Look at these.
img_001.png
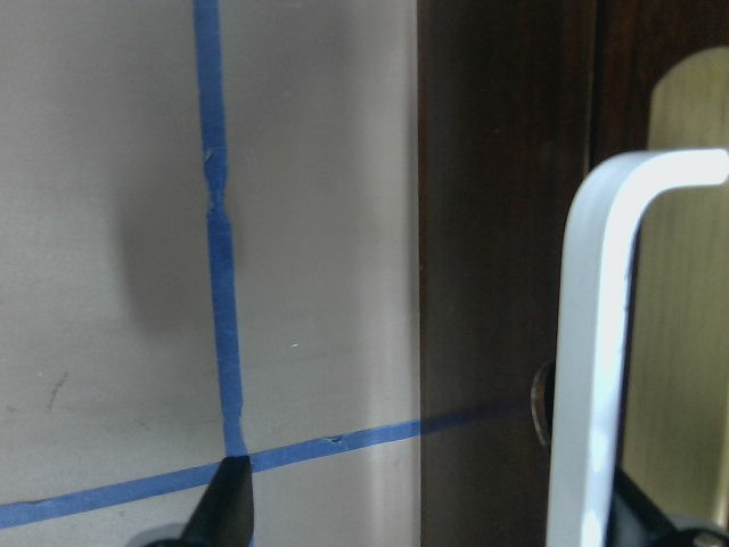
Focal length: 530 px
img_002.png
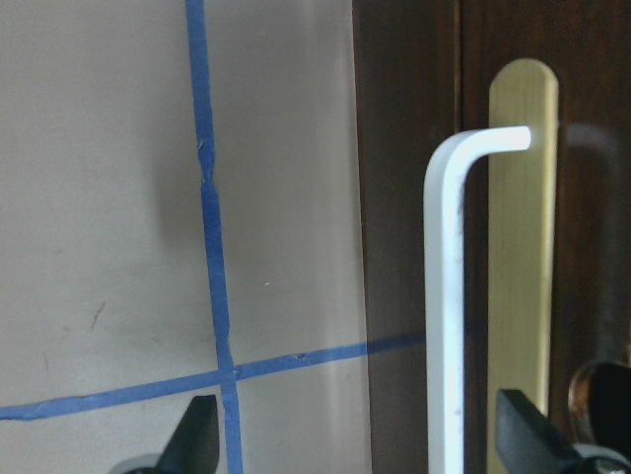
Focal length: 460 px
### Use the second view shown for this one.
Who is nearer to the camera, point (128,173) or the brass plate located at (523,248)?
The brass plate located at (523,248)

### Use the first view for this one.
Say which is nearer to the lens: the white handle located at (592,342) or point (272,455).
The white handle located at (592,342)

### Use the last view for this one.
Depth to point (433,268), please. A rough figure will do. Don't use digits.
Sixteen centimetres

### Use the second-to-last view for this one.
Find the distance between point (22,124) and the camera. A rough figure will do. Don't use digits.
Twenty centimetres

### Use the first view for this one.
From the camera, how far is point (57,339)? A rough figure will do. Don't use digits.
Twenty-two centimetres

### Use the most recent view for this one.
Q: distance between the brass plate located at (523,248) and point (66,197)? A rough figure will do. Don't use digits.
Twenty-three centimetres

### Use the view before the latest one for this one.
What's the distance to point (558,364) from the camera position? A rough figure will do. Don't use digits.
Fourteen centimetres

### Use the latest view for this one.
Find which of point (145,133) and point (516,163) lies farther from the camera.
Point (145,133)

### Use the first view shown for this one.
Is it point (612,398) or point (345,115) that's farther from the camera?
Point (345,115)

